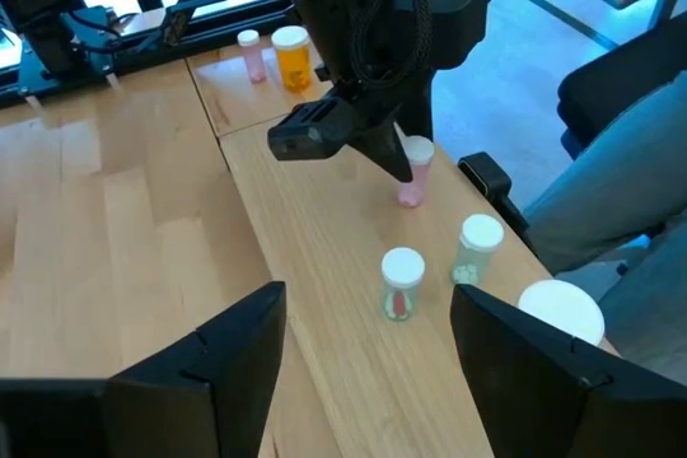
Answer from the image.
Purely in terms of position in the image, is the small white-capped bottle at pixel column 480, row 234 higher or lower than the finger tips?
Higher
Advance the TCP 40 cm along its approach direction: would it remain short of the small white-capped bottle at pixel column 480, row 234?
Nope
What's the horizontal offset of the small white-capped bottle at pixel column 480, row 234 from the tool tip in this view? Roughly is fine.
Right by 3 in
